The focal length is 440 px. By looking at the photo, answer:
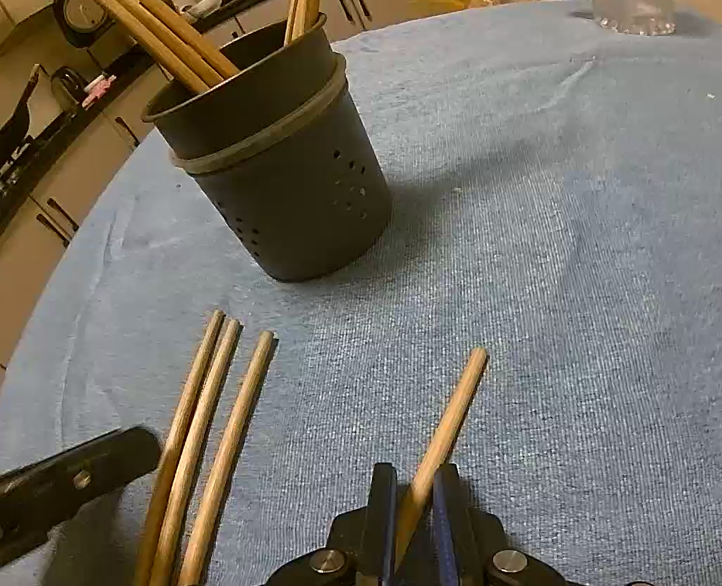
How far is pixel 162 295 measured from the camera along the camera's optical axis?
0.244 m

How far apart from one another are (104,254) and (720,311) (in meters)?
0.416

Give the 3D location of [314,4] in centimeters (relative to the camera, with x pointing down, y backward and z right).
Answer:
(-11.3, -14.0, -2.1)

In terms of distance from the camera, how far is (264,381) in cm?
17.1

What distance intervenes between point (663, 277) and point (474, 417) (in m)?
0.088

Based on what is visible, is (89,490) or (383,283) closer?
(89,490)

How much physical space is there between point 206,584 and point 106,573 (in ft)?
0.217

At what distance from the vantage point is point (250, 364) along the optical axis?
17.4 centimetres

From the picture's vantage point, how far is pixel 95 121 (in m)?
1.052

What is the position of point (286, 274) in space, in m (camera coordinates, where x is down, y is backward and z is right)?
(-0.009, -0.194, -0.034)

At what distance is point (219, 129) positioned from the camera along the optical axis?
0.440 feet

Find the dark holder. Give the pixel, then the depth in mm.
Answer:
[289, 173], 154 mm

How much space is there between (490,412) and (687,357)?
0.069m

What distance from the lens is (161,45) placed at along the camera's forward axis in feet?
0.518

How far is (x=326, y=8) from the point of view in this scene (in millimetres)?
1154

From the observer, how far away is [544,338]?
0.135 metres

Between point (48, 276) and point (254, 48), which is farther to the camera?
point (48, 276)

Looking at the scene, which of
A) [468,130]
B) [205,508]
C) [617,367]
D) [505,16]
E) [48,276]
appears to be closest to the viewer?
[617,367]
